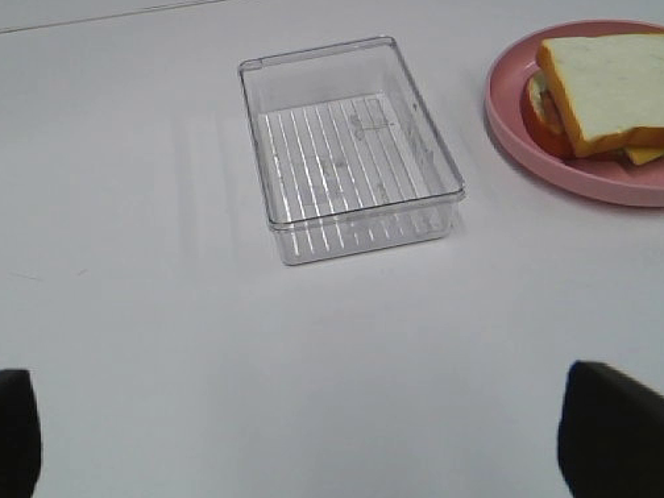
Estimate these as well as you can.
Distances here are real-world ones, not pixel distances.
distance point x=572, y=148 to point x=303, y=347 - 25cm
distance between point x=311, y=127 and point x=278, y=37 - 14cm
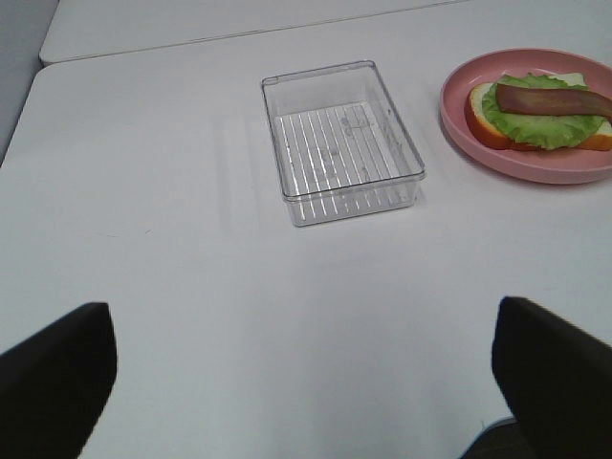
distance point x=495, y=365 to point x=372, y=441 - 24cm
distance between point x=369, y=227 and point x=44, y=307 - 30cm
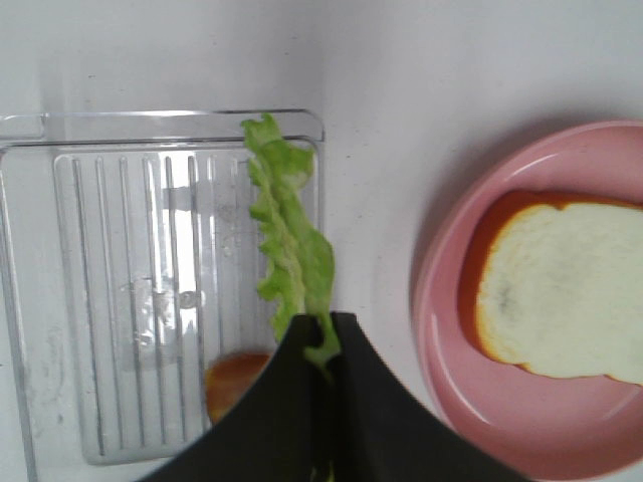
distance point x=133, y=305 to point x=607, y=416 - 29cm
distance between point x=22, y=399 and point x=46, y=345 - 3cm
